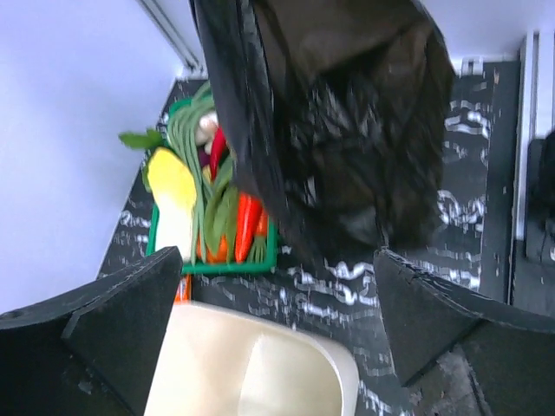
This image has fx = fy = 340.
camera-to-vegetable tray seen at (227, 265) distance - 56 centimetres
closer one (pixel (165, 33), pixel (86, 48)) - pixel (86, 48)
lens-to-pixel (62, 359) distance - 7 centimetres
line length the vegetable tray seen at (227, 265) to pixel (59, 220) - 34 centimetres
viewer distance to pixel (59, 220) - 62 centimetres
